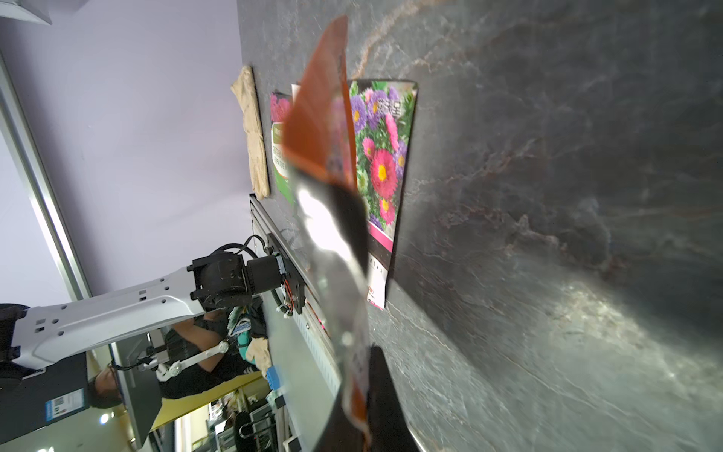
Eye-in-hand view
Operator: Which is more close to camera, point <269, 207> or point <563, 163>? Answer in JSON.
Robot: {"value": "point <563, 163>"}
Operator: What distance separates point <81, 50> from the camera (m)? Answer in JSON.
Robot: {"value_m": 0.476}
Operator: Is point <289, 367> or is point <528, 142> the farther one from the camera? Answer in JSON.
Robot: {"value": "point <289, 367>"}
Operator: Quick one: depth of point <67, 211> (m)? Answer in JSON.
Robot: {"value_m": 0.551}
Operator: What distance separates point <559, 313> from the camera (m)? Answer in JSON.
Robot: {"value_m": 0.112}
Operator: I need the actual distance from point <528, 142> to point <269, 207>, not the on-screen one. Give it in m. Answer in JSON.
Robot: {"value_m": 0.499}
